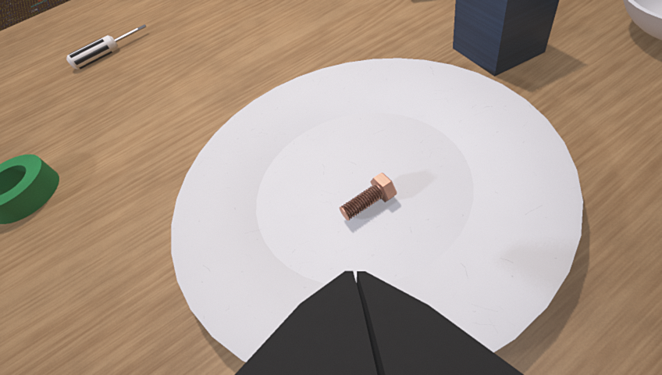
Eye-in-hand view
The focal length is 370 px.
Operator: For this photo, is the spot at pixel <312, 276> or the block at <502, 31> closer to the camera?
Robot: spot at pixel <312, 276>
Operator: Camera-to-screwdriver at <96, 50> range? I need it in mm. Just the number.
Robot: 423
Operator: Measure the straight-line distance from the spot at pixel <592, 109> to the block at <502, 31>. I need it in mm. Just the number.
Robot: 78
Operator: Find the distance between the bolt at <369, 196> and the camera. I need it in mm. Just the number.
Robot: 215
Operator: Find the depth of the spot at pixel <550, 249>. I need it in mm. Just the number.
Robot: 175
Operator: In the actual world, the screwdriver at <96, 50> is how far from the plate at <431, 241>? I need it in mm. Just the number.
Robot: 433
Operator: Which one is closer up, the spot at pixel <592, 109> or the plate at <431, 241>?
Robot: plate at <431, 241>
